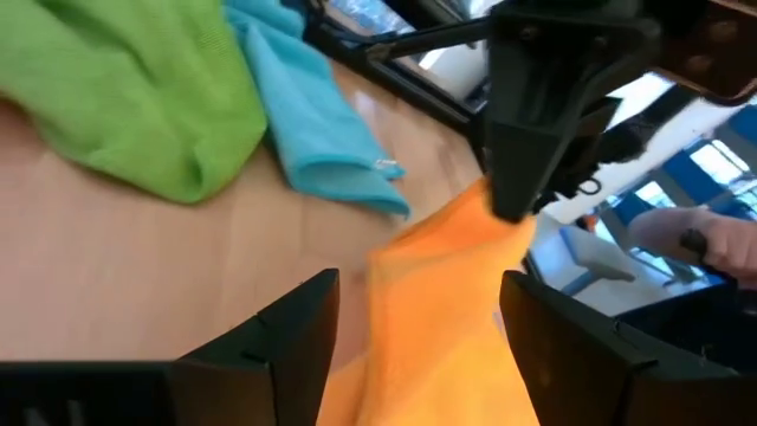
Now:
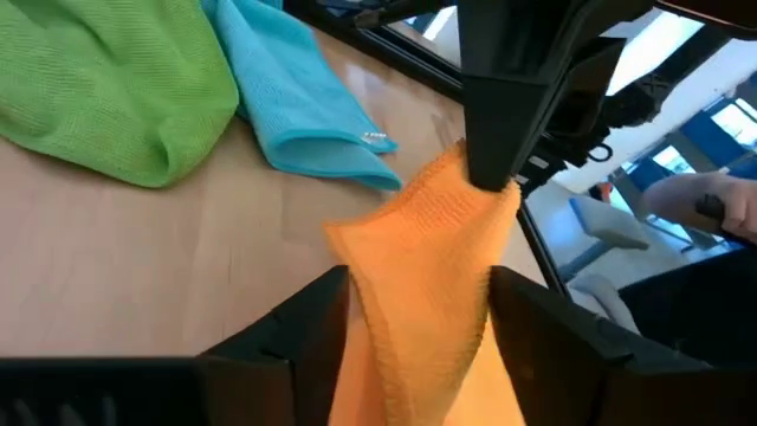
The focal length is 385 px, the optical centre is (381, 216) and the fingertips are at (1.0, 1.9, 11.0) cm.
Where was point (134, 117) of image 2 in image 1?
[172, 137]
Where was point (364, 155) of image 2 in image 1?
[377, 180]
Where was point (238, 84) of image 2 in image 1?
[265, 110]
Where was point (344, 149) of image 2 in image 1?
[359, 174]
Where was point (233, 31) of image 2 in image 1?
[261, 60]
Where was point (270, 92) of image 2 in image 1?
[294, 119]
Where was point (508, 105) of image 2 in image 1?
[528, 147]
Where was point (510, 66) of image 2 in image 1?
[530, 118]
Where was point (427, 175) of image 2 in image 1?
[454, 206]
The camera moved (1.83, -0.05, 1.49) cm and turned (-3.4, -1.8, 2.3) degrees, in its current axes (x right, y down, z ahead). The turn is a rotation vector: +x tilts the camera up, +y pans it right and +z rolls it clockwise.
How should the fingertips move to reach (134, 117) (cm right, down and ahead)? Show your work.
Same point in image 1: (172, 137)
Lens distortion: small
Without the rotation = (172, 137) rotated by (3.4, 1.8, -2.3) degrees = (181, 123)
Disparity in x = 181 - 134 = 47 px
Pixels from centre = 181 - 381 = -200 px
Depth = (focal length * move right - pixels from centre * move ahead) / disparity = (385 * 1.83 - (-200) * 1.49) / 47 = (704.55 - (-298)) / 47 = 1002.55 / 47 = 21.3 cm
Right of the camera ~ -13.9 cm
Down from the camera ~ -5.6 cm
From the fingertips = (right, down, depth) - fingertips = (-13.9, -5.6, 21.3) - (1.0, 1.9, 11.0) = (-14.9, -7.5, 10.3) cm
If I closed now, would that point be between the fingertips? no
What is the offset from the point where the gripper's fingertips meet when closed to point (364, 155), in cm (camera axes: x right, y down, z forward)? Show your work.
Same point in image 1: (377, 180)
Lens distortion: small
Without the rotation = (377, 180) rotated by (3.4, 1.8, -2.3) degrees = (387, 157)
Disparity in x = 387 - 364 = 23 px
Pixels from centre = 387 - 381 = 6 px
Depth = (focal length * move right - pixels from centre * move ahead) / disparity = (385 * 1.83 - 6 * 1.49) / 23 = (704.55 - 8.94) / 23 = 695.61 / 23 = 30.2 cm
Right of the camera = (x - centre x) * depth / focal length = (364 - 381) * 30.2 / 385 = -1.3 cm
Down from the camera = (y - centre y) * depth / focal length = (155 - 216) * 30.2 / 385 = -4.8 cm
From the fingertips = (right, down, depth) - fingertips = (-1.3, -4.8, 30.2) - (1.0, 1.9, 11.0) = (-2.3, -6.7, 19.2) cm
If I closed now, would that point be between the fingertips? no
